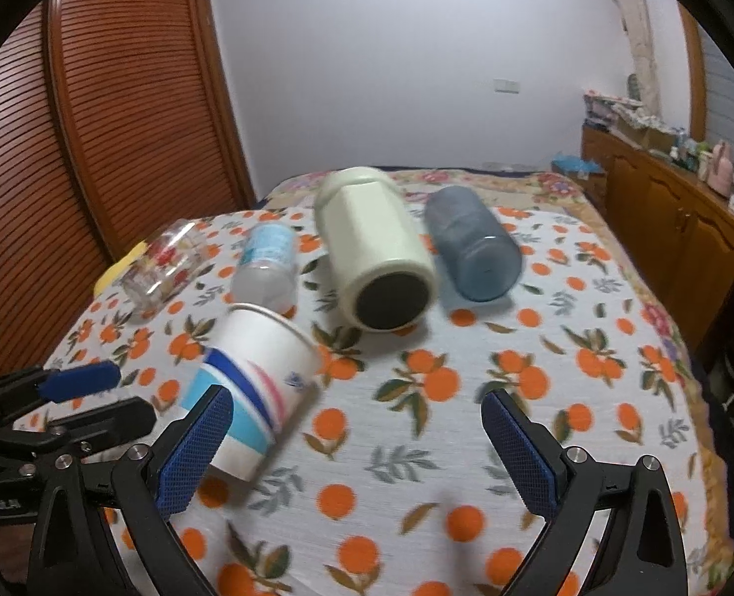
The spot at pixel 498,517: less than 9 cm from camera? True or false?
false
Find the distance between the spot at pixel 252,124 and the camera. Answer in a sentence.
I'd say 193.4 cm.
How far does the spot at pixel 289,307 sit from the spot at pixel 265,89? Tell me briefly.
Estimated: 223.2 cm.
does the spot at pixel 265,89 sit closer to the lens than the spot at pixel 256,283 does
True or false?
false
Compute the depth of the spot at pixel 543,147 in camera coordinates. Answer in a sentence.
I'd say 169.9 cm.
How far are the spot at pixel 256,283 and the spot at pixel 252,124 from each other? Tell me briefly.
~229.1 cm
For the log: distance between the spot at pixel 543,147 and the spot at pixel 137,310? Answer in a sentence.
My estimate is 234.4 cm.
